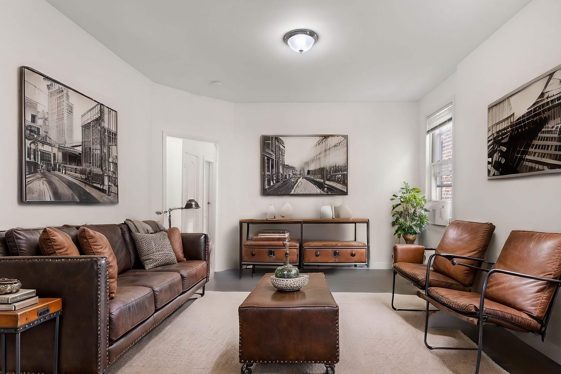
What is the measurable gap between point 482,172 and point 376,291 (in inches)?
69.4

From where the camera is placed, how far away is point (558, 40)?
7.27ft

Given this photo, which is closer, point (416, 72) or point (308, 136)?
point (416, 72)

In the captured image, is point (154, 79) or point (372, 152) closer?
point (154, 79)

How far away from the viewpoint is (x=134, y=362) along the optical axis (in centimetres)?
224

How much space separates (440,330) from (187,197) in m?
4.26

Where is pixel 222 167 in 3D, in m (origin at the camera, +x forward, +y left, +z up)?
(5.25, 0.89, 0.30)

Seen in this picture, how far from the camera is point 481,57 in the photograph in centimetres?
319

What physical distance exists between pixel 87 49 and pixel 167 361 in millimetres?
2786

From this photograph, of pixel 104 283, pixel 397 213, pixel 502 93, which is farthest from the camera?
pixel 397 213

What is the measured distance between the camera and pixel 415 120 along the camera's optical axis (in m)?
5.19

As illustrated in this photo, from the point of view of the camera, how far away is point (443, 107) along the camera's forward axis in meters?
4.24

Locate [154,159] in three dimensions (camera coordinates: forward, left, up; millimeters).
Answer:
(4480, 1653, 356)

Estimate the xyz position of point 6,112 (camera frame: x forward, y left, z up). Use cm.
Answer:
(231, 181, 49)

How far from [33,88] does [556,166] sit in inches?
145

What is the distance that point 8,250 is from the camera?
207cm

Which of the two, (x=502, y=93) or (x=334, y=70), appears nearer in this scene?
(x=502, y=93)

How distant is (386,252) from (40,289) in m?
4.47

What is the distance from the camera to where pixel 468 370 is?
203 centimetres

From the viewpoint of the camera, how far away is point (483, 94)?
10.3 ft

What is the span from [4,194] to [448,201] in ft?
14.4

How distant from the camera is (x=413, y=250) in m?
3.52

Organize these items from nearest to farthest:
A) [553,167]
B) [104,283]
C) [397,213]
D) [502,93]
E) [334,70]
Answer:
1. [104,283]
2. [553,167]
3. [502,93]
4. [334,70]
5. [397,213]
